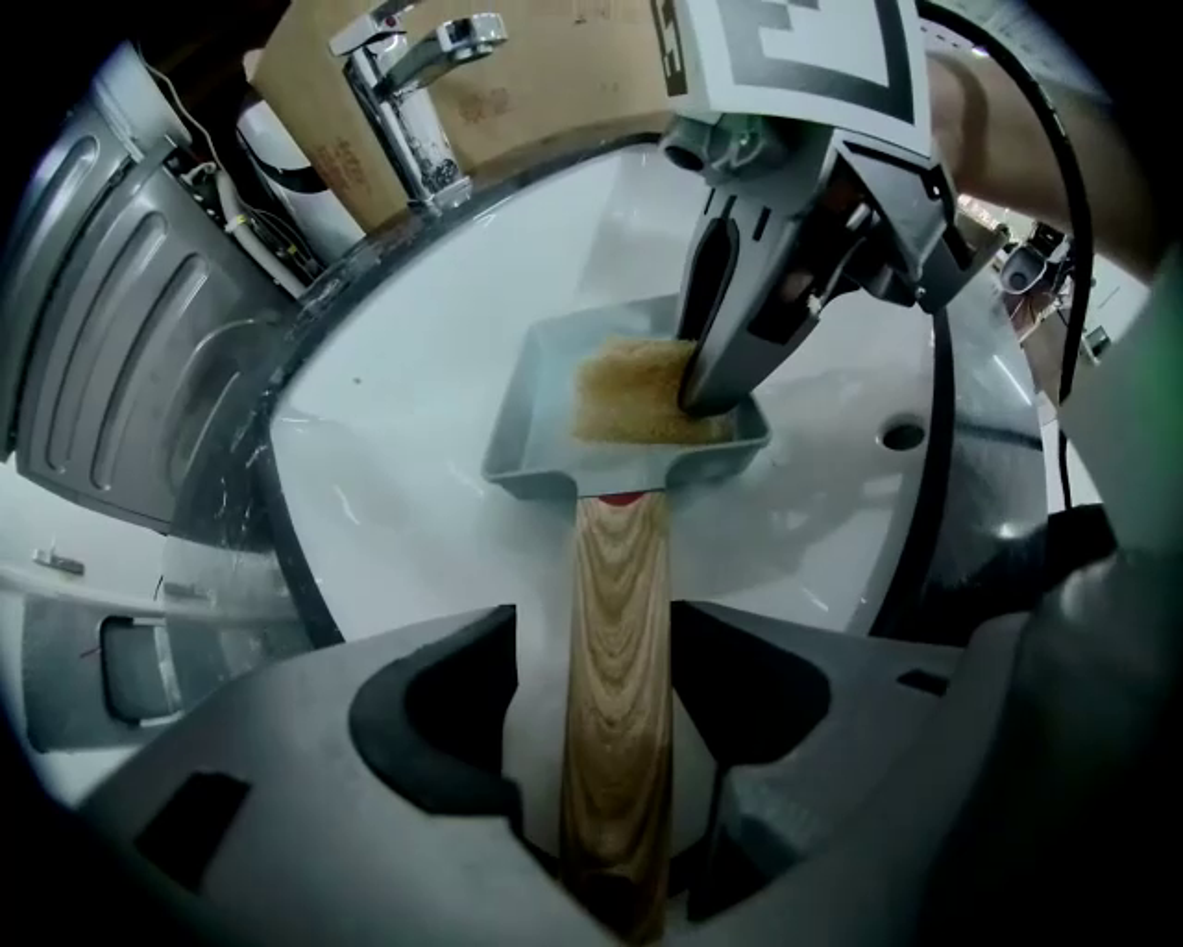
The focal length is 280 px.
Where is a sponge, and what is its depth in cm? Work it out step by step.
Pixel: (625, 389)
Opposite edges: (652, 442), (657, 341)
Apparent size = sqrt((657 - 652)^2 + (442 - 341)^2) = 101 px
True size: about 5.3 cm
Depth = focal length * true size / apparent size = 280 * 5.3 / 101 = 14.7 cm
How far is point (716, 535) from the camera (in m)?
0.144
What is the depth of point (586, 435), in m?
0.141
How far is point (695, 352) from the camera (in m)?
0.121
